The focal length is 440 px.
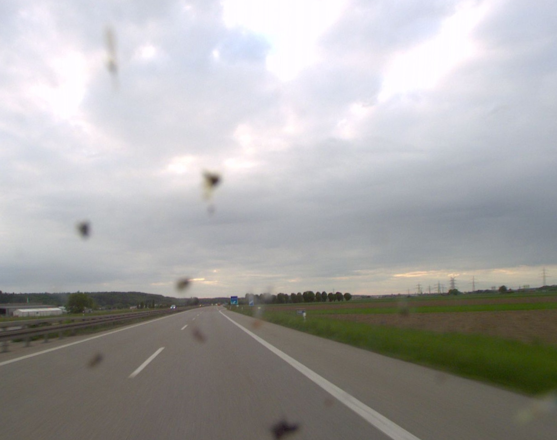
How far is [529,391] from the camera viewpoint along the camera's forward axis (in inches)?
304

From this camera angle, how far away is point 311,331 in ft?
73.8

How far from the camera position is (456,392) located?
7.48 meters

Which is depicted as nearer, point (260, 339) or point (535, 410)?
point (535, 410)

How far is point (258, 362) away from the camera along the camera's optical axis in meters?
10.7

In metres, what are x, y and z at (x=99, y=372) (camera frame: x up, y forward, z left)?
(-3.27, 8.83, 3.94)

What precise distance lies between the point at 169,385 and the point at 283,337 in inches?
468

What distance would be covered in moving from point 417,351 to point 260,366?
4.49 m

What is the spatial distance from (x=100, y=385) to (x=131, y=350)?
243 inches

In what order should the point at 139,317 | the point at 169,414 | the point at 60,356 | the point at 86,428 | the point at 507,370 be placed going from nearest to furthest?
the point at 86,428, the point at 169,414, the point at 507,370, the point at 60,356, the point at 139,317

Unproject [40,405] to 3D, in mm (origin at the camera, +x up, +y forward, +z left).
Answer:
(-2684, 5735, 3531)

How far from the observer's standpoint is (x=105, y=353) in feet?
40.7

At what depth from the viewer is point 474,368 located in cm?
964

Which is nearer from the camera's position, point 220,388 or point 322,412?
point 322,412

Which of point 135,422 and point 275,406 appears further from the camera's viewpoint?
point 275,406

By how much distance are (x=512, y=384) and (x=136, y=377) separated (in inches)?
275

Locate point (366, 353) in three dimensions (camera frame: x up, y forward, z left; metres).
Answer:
(-3.87, 13.03, -2.48)

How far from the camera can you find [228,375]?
29.0 ft

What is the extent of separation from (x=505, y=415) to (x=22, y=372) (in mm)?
9101

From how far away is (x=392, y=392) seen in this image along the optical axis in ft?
24.1

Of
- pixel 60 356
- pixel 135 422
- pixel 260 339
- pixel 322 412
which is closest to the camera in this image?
pixel 135 422

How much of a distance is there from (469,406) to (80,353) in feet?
35.0

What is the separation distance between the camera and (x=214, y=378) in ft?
27.8
